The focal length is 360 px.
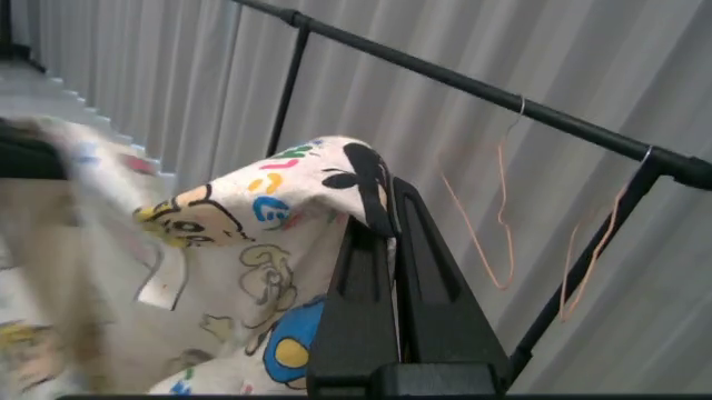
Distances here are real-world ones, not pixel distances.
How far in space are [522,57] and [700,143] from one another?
50.5cm

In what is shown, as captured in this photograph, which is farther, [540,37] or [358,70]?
[358,70]

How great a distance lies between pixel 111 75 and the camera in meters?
2.501

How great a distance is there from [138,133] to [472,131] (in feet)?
7.365

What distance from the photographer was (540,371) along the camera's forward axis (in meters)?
1.126

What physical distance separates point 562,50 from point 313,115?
95.2 centimetres

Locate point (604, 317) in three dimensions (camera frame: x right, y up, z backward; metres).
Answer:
(0.732, -0.344, -1.010)

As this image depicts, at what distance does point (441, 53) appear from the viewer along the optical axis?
1.209 metres

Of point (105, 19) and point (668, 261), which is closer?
point (668, 261)

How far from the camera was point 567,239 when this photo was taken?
3.474 ft

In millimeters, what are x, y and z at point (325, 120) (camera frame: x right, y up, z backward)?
(-114, 335, -1525)

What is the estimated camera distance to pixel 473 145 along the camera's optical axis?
1.197 meters

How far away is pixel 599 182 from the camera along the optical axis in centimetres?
100.3

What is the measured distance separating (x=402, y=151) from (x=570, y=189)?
1.867ft

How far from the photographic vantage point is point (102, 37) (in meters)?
2.427

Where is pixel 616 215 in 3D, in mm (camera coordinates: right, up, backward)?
(394, -25, -521)

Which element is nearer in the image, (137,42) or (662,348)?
(662,348)

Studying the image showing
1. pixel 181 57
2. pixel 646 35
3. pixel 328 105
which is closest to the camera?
pixel 646 35

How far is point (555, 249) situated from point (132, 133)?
2.638 m

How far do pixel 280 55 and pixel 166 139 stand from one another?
1090 mm

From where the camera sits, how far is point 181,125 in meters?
2.090

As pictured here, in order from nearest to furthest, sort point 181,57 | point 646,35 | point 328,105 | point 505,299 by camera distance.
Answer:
1. point 646,35
2. point 505,299
3. point 328,105
4. point 181,57

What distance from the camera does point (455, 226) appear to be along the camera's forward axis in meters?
1.268
